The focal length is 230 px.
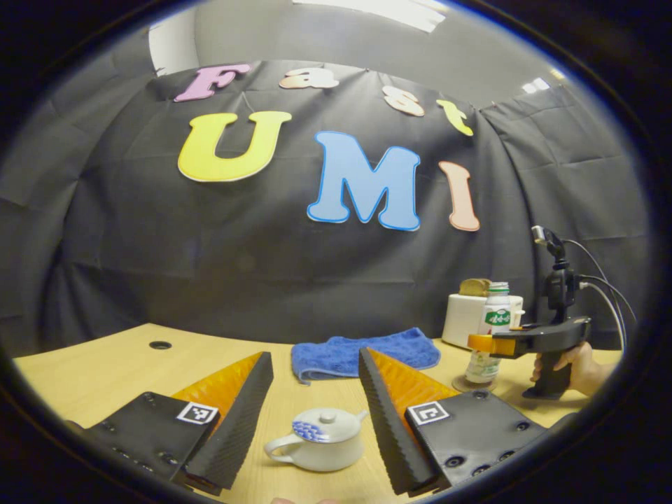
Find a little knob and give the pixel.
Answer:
(327,418)

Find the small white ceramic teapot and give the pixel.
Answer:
(320, 447)

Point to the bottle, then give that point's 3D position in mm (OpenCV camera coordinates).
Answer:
[489,329], at (262, 143, 292)

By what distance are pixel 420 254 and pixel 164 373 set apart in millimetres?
742

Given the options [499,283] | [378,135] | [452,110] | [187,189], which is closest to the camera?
[499,283]

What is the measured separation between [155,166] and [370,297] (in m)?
0.825

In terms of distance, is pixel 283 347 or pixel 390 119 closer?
pixel 283 347

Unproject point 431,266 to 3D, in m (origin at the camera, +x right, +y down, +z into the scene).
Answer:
(0.300, 0.049, 0.666)

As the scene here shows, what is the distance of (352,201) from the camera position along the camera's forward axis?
2.048ft

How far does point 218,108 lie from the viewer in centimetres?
58.5

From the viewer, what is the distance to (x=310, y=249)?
23.46 inches

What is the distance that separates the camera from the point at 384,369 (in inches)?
4.30

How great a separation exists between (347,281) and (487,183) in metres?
0.777

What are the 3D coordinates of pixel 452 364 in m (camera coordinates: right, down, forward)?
(0.291, 0.304, 0.431)

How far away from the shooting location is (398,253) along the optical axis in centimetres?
64.4

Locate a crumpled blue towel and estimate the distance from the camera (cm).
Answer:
(339, 357), 43.8 cm

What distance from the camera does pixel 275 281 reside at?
581 millimetres

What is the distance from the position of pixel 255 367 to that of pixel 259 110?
849 mm

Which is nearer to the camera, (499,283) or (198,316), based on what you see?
(499,283)

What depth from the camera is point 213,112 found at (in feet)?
1.896

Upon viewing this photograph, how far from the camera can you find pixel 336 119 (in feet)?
2.184
